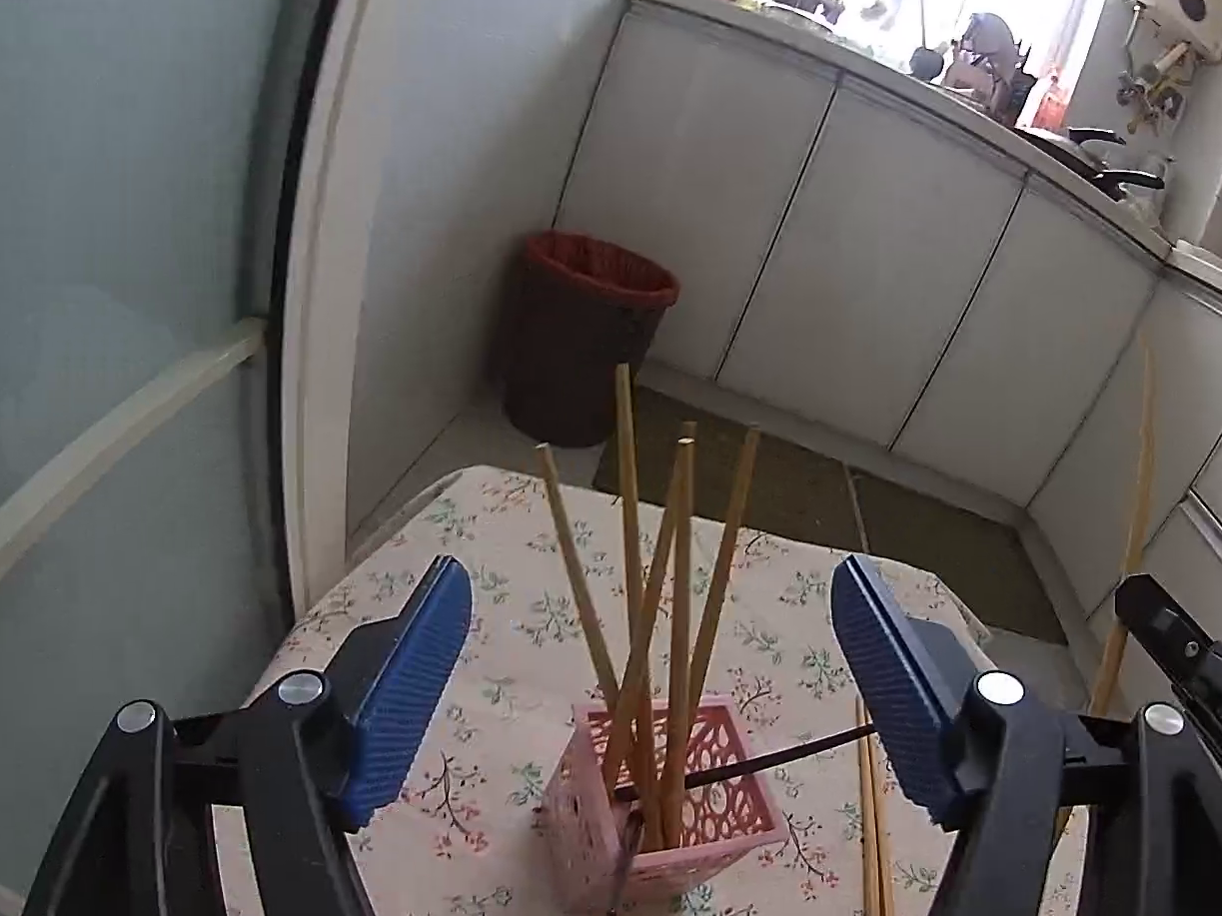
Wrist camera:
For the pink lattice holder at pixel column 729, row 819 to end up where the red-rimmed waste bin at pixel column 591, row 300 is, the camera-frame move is 0.124 metres to the left, 0.340 metres up and 0.648 metres forward.
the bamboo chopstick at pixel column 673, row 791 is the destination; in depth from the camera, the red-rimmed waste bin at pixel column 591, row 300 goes closer
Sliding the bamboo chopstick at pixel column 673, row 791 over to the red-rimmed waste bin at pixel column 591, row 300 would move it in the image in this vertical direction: up.
